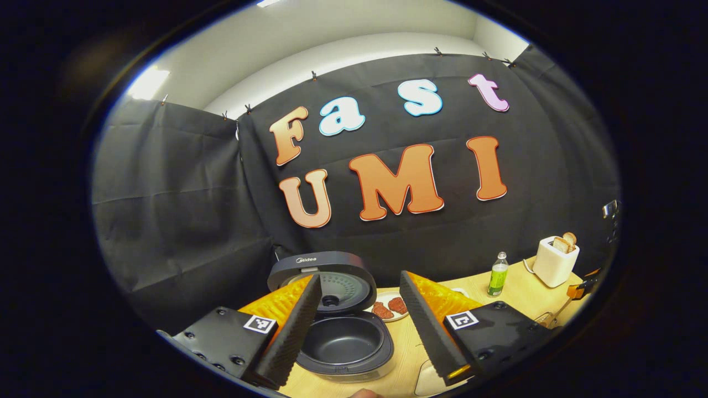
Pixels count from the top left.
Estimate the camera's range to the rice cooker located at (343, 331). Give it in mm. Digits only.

338

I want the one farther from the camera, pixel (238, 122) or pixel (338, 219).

pixel (238, 122)

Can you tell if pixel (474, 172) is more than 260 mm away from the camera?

yep

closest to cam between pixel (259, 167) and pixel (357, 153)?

pixel (357, 153)

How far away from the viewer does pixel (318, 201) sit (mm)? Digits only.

860

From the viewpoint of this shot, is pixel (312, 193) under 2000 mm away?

yep

